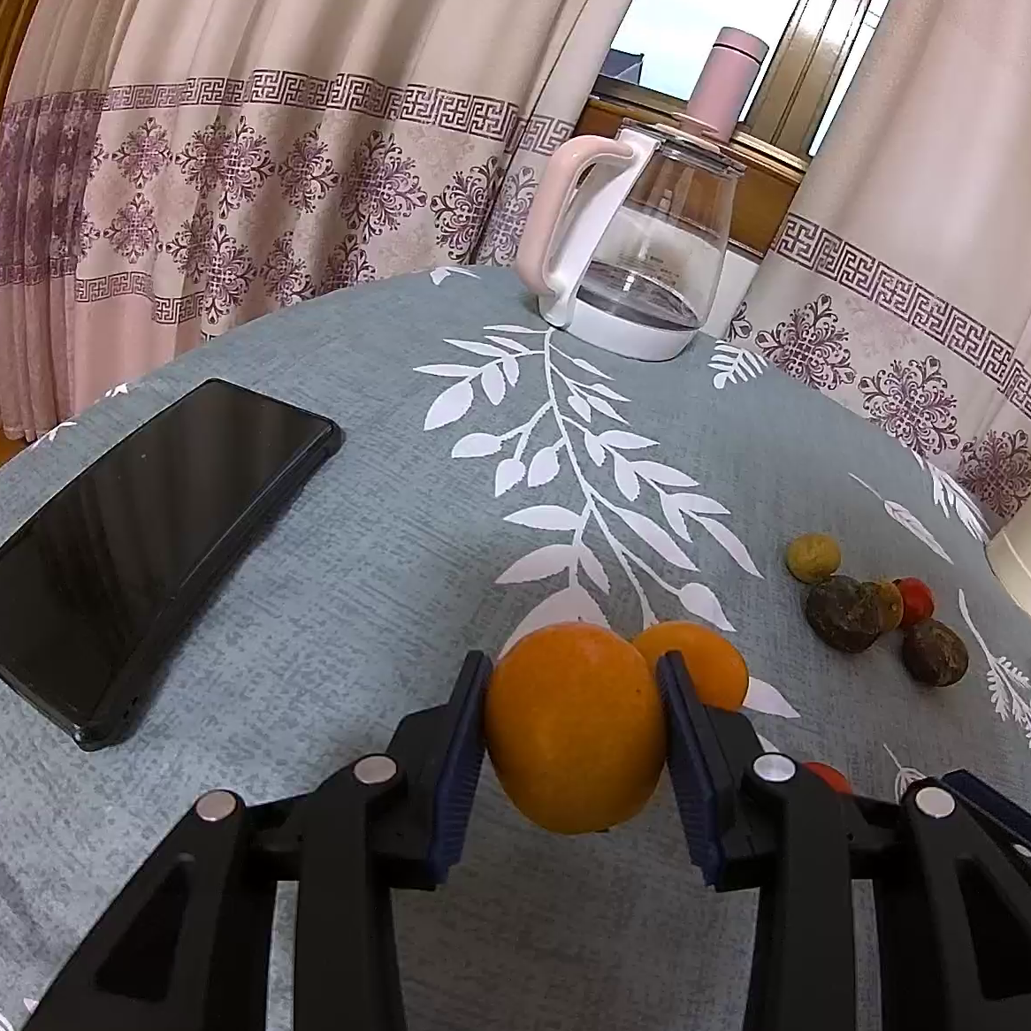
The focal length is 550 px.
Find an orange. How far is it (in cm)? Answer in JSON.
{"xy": [573, 720], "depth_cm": 9.4}
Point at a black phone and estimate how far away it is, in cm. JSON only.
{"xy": [135, 508], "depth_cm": 13.8}
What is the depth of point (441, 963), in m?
0.093
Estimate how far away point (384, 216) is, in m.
0.569
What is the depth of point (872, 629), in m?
0.226
